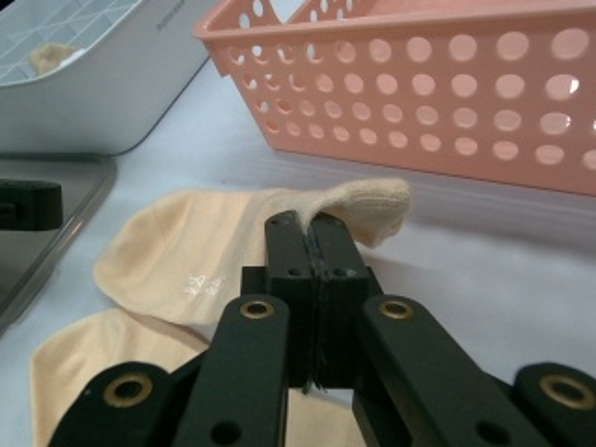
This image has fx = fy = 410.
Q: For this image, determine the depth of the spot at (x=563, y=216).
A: 16.7 cm
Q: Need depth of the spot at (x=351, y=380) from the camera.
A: 8.0 cm
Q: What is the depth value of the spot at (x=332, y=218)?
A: 10.6 cm
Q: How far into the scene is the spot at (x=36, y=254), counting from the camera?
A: 26.0 cm
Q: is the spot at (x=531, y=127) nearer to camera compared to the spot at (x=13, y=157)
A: yes
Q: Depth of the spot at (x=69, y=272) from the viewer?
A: 24.2 cm
